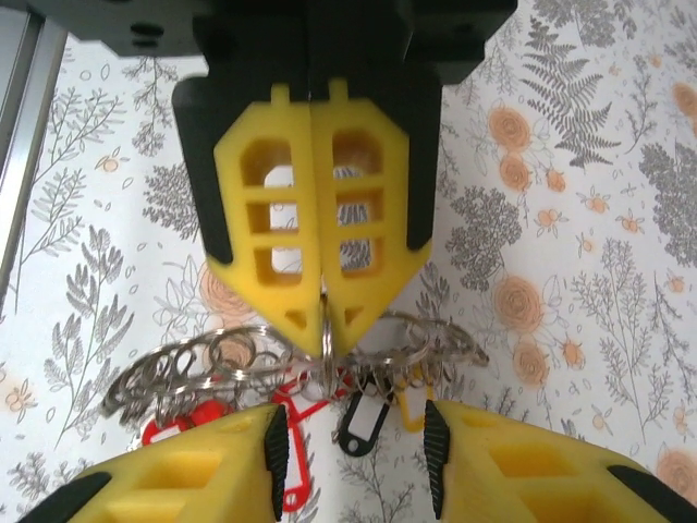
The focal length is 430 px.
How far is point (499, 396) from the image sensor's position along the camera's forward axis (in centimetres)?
27.8

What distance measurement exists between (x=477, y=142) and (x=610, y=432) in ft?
0.76

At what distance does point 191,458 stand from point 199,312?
17.8 cm

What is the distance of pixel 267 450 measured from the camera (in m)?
0.08

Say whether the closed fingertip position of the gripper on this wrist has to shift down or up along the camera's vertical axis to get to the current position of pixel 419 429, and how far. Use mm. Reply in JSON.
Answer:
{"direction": "down", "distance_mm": 66}

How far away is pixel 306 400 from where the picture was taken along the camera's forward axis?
0.789 ft

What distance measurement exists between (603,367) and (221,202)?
0.32m

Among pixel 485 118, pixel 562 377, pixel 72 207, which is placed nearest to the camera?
pixel 72 207

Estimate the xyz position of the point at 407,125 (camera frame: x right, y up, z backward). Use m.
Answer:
(0.012, 0.028, -0.087)

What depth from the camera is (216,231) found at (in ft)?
0.30

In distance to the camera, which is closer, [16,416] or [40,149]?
[16,416]

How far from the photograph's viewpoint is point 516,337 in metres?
0.29

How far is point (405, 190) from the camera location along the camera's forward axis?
93mm

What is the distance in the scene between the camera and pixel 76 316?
22.0 centimetres

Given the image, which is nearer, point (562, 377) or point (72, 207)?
point (72, 207)

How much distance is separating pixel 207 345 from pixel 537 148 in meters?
0.30

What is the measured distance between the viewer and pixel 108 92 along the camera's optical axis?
0.26 m

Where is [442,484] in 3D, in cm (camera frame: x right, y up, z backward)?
(1.7, -4.2, -8.0)

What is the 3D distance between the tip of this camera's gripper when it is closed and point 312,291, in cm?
3.1

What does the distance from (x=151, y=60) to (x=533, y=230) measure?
0.963 feet

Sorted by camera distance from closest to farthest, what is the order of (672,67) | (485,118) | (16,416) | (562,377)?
(16,416), (562,377), (485,118), (672,67)

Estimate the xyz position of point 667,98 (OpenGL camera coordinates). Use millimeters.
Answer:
(318, 164, -424)

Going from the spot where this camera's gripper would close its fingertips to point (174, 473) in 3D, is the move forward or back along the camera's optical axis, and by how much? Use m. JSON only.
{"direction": "back", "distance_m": 0.023}

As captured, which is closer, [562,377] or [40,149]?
[40,149]

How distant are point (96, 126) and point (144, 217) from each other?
0.209 ft

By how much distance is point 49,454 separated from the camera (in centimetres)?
20.1

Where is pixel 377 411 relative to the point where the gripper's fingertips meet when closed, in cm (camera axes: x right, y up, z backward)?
(1.4, -5.2, -15.5)
